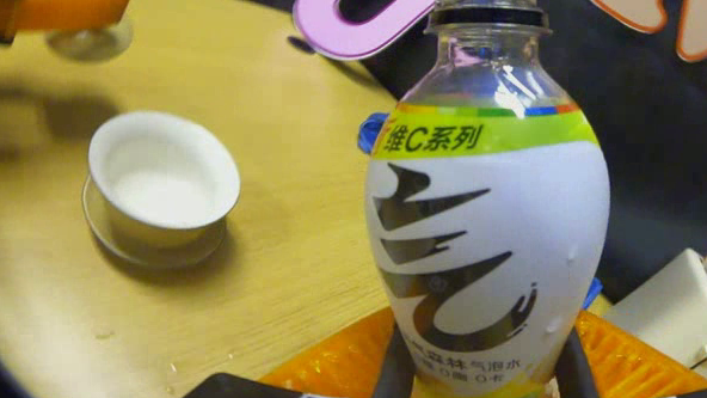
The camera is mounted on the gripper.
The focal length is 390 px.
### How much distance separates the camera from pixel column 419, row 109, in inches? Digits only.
2.9

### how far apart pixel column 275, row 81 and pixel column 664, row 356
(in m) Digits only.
0.545

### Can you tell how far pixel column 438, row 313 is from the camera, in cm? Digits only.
7.8

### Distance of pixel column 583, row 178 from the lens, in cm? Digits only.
6.4

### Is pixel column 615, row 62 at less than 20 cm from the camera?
no

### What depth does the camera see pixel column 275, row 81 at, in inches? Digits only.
20.6

